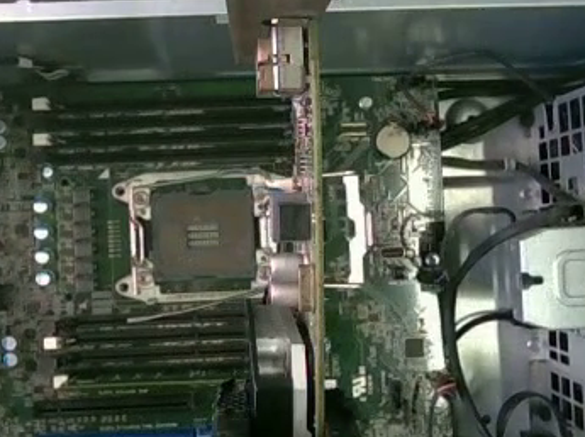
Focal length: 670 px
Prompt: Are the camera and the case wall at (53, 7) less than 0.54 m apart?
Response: Yes.

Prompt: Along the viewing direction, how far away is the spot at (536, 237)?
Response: The camera depth at the spot at (536, 237) is 0.323 m.

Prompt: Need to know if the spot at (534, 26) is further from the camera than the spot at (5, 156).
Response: No.

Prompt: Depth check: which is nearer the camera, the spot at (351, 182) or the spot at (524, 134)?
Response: When the spot at (351, 182) and the spot at (524, 134) are compared by distance to the camera, the closer is the spot at (351, 182).

